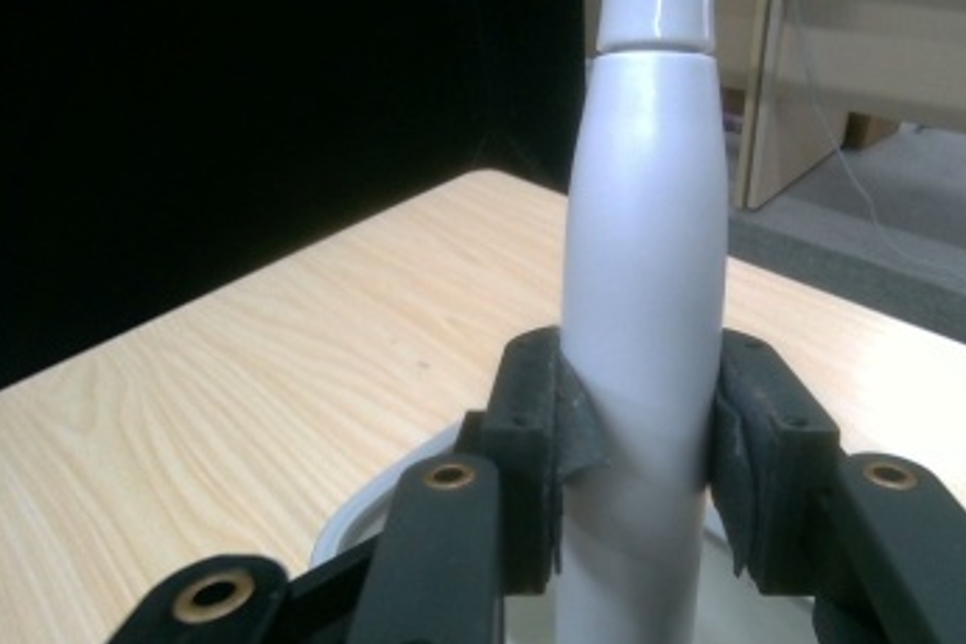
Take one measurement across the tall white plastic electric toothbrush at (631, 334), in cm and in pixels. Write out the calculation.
Actual size: about 2.3 cm
Edge pixels: (564, 331), (721, 340)
Size in the image = sqrt((721 - 564)^2 + (340 - 331)^2) = 157 px
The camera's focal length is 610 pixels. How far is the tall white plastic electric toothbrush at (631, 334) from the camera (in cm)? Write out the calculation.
Distance = focal length * actual size / size in the image = 610 * 2.3 / 157 = 8.9 cm
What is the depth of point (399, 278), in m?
0.427
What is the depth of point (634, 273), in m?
0.085
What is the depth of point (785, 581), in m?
0.075
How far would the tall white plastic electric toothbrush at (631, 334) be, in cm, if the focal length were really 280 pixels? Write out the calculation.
Distance = focal length * actual size / size in the image = 280 * 2.3 / 157 = 4.1 cm
